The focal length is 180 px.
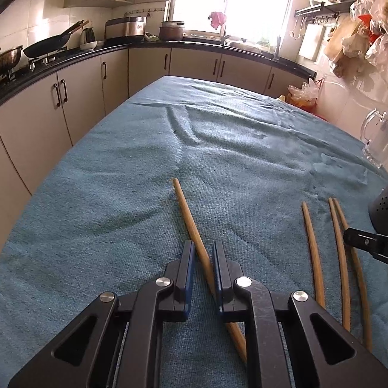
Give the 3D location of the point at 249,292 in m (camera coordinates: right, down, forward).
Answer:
(0.024, 0.043, 0.069)

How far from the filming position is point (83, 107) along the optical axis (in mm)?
853

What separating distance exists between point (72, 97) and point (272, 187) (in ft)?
3.469

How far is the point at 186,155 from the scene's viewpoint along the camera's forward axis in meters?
0.196

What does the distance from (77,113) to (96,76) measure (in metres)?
0.278

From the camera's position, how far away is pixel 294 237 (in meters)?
0.145

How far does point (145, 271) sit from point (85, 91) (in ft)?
3.733

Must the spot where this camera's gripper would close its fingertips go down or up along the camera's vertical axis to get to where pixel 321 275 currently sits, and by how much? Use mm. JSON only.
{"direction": "down", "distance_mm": 30}

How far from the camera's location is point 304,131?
312 mm

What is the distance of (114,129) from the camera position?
218 millimetres

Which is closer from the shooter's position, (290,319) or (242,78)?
(290,319)

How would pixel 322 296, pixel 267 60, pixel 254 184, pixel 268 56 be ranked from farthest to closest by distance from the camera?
pixel 268 56 > pixel 267 60 > pixel 254 184 > pixel 322 296

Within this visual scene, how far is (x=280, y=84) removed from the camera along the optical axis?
107.1cm

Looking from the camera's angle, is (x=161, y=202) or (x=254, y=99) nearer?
(x=161, y=202)

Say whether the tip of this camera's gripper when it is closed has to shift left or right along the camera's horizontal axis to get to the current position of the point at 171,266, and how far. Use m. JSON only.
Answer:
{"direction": "left", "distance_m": 0.019}

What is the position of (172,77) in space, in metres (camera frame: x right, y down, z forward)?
(-0.059, -0.308, 0.414)

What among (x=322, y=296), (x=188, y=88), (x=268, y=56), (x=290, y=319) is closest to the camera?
(x=290, y=319)

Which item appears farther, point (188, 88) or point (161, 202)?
point (188, 88)

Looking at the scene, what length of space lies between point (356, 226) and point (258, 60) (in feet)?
4.298

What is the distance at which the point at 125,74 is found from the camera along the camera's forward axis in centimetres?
116.5

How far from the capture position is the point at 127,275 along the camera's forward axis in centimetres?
10.9

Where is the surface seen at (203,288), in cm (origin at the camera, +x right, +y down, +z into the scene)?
(0.5, 6.3, 11.0)

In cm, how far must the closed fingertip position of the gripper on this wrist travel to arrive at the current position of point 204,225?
1.9

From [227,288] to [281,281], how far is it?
72mm

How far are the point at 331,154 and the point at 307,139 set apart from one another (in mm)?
59

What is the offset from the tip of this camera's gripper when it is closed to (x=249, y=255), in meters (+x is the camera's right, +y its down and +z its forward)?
(0.036, 0.008, 0.000)

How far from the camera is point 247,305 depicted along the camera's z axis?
6.5cm
